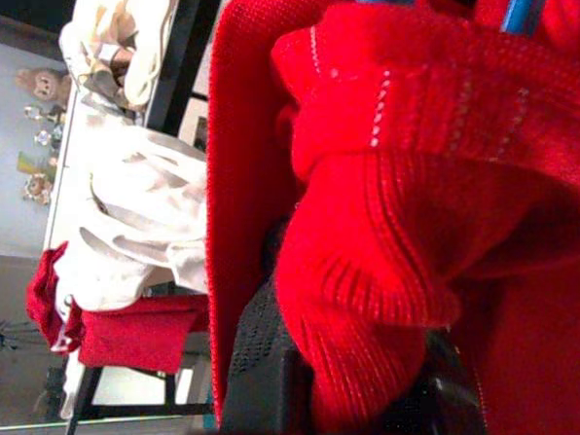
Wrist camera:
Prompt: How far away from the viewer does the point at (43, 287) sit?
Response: 657 millimeters

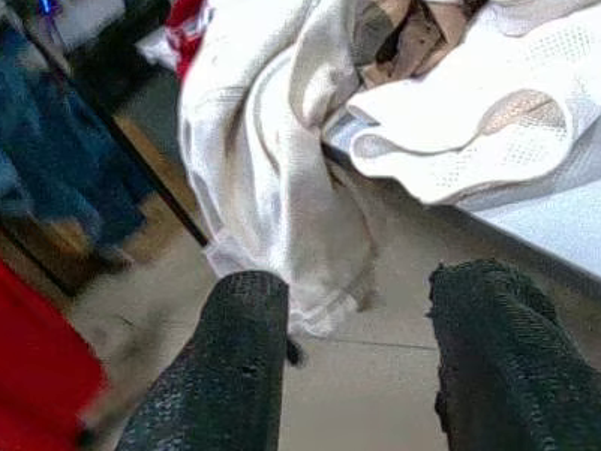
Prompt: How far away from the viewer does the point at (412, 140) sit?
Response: 320 millimeters

